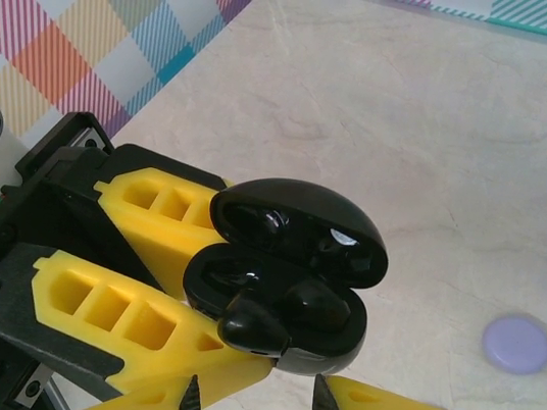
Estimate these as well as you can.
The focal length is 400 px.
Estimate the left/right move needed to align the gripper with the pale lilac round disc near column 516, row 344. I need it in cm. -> Around 22.8 cm to the right.
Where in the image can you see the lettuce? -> I'd need a view that shows the lettuce, and this one doesn't.
